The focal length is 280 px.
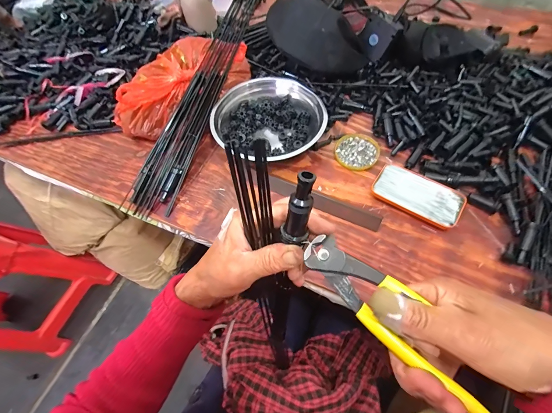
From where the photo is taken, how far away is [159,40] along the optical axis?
0.75 metres

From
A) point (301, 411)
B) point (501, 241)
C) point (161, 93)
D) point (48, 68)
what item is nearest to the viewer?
point (301, 411)

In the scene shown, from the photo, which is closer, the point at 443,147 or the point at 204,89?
the point at 443,147

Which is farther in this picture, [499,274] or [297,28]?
[297,28]

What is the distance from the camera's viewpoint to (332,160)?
1.828 ft

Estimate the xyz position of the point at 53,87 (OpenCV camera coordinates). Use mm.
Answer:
(-560, -300, 701)

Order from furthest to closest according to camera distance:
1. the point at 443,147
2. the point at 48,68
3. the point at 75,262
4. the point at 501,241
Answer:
the point at 75,262
the point at 48,68
the point at 443,147
the point at 501,241

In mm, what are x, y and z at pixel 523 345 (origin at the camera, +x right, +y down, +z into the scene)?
(145, 82, 163)

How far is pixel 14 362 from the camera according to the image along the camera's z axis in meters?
1.45

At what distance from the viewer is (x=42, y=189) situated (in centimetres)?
84.7

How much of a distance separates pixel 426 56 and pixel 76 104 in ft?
2.65

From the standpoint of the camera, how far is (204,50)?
1.995 ft

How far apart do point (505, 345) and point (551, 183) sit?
1.521 feet

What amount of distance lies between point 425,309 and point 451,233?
329mm

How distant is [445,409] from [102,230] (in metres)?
1.01

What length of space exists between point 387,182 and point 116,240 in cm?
91.8

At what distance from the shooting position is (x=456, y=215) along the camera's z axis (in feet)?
1.50

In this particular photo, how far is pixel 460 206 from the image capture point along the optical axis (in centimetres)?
46.7

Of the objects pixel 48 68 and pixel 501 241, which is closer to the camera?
pixel 501 241

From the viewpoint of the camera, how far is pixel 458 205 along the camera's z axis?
468mm

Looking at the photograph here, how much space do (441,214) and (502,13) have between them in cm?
70.9

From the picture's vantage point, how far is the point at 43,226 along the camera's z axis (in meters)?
0.94

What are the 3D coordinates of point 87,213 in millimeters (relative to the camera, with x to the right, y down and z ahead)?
(-599, 23, 886)
